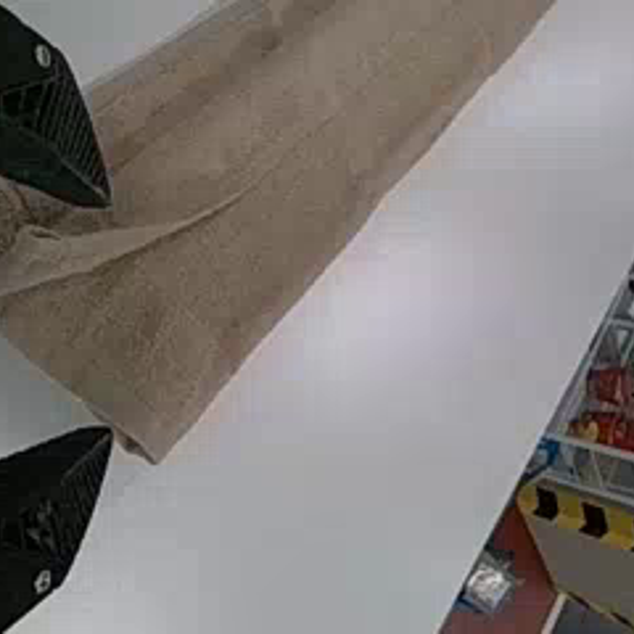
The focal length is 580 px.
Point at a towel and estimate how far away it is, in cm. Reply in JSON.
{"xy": [202, 265], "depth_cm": 29.5}
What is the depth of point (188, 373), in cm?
28.9
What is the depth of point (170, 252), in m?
0.284
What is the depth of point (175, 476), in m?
0.316
